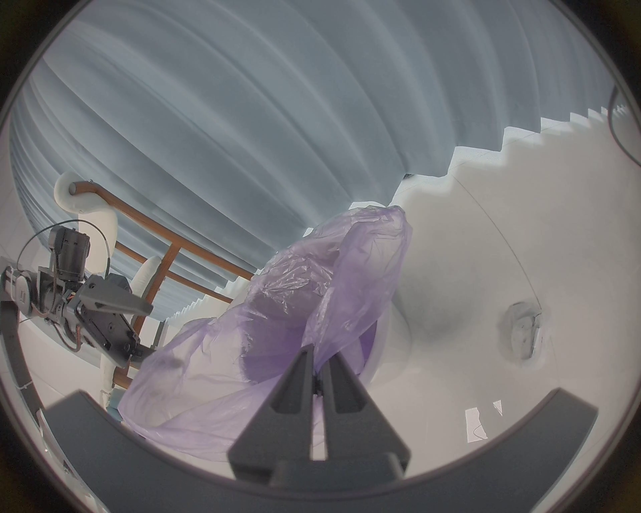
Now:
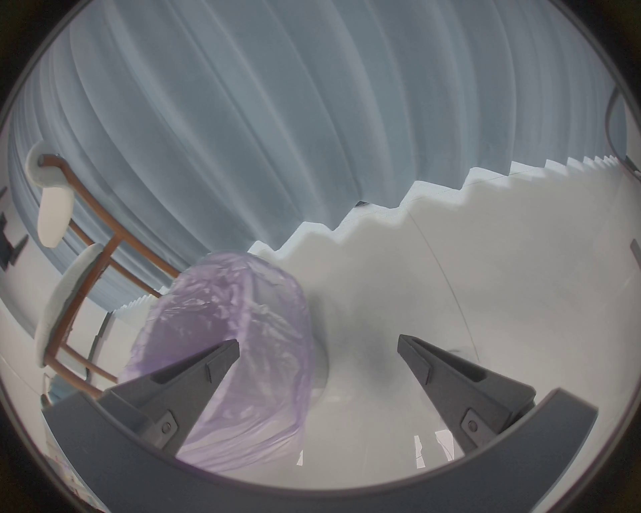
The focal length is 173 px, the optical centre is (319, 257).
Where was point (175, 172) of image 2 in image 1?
[221, 175]
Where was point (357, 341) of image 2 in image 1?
[432, 306]
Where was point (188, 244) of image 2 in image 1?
[242, 242]
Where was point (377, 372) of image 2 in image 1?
[455, 332]
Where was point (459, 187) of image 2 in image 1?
[498, 149]
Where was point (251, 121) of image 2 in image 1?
[292, 112]
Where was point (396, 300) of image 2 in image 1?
[461, 263]
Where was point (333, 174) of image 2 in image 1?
[381, 151]
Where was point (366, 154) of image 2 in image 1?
[410, 127]
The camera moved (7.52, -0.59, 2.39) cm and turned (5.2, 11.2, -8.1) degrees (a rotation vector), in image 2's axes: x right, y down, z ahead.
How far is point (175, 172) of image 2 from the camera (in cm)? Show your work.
Match in image 1: (221, 175)
Lens distortion: too large to triangulate
Depth by eye ≈ 37.1 cm
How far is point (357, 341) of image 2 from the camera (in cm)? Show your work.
Match in image 1: (432, 306)
Lens distortion: too large to triangulate
Depth by eye ≈ 30.2 cm
